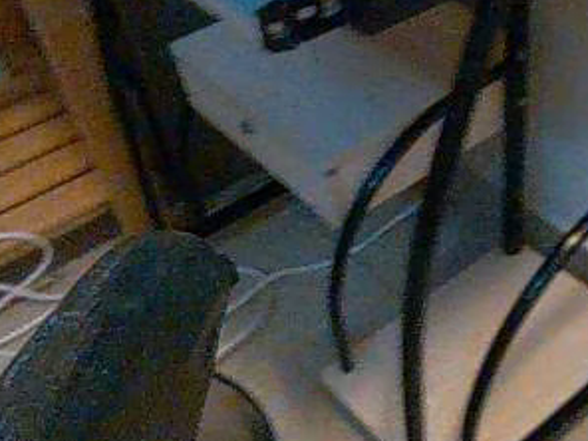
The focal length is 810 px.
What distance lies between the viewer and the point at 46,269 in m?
1.23

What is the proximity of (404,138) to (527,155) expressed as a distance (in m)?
0.25

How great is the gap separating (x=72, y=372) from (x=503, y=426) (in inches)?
34.04

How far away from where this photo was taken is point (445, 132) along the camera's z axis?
0.52 m

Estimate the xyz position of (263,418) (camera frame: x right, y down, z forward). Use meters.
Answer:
(-0.026, 0.181, 0.757)

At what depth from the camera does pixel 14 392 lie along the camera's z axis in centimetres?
7.0

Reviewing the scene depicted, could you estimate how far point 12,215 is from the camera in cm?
119.0

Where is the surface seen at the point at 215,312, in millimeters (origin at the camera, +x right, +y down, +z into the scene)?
(-9, 11, 100)

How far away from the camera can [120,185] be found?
3.723ft

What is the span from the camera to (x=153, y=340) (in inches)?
3.15

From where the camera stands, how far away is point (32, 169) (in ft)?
4.11

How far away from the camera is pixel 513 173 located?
0.94m

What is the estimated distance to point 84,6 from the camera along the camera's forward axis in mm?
975

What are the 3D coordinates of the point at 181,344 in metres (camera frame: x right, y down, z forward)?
(-0.011, 0.013, 0.086)

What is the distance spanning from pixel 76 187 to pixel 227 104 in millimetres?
374
